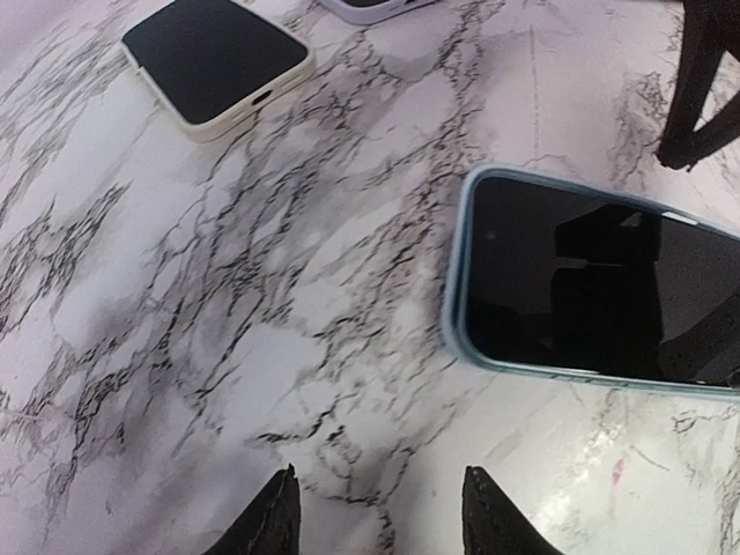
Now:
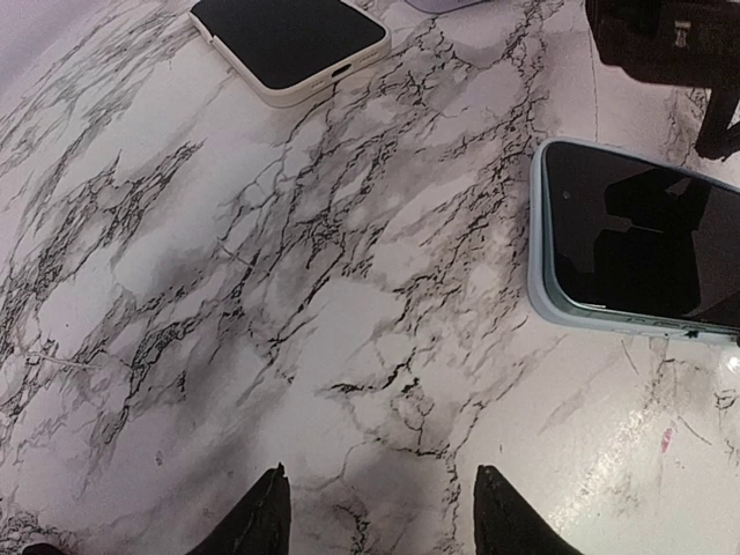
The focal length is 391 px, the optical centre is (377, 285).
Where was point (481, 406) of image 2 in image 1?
[411, 451]
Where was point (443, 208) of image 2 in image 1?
[365, 243]
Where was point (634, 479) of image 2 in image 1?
[583, 514]
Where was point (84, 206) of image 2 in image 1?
[25, 254]
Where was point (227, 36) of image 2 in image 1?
[153, 66]
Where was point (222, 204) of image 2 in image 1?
[147, 250]
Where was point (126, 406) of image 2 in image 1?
[74, 457]
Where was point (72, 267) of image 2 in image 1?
[16, 318]
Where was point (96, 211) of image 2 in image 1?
[35, 259]
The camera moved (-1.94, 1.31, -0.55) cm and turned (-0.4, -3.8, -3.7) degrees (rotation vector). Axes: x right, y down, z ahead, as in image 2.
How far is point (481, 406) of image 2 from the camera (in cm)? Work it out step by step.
Same point in image 1: (411, 451)
Lens distortion: too large to triangulate
Depth: about 12.2 cm
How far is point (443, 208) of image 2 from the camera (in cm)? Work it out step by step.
Same point in image 1: (365, 243)
Lens distortion: small
Corrected for the turn = (365, 243) rotated by (0.4, 3.8, 3.7) degrees = (394, 240)
Disparity in x = 394 - 443 = -49 px
Pixels from centre = 394 - 377 = 17 px
Depth = (focal length * move right - pixels from centre * move ahead) / disparity = (391 * (-1.94) - 17 * (-0.55)) / (-49) = (-758.54 - (-9.35)) / (-49) = -749.19 / (-49) = 15.3 cm
